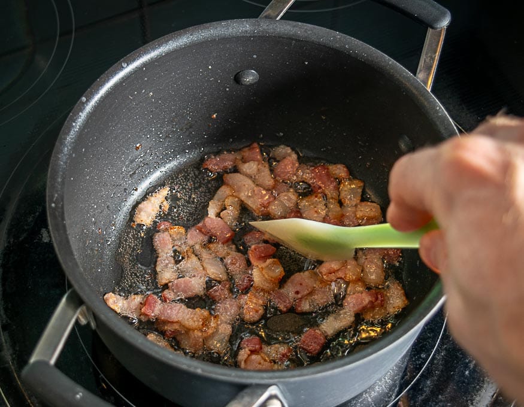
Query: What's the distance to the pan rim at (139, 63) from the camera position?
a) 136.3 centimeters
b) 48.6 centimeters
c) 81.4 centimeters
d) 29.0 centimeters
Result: b
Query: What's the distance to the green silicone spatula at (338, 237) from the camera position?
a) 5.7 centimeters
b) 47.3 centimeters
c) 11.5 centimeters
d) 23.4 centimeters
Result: b
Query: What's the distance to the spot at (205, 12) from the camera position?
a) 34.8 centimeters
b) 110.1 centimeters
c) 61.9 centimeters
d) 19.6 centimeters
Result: c
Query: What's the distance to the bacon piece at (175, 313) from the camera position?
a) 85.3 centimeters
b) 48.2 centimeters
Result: b
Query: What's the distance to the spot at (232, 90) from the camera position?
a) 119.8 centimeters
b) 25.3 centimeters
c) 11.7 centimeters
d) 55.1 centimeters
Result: d
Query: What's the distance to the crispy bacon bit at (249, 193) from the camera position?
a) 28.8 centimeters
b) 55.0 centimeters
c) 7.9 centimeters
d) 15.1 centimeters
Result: b
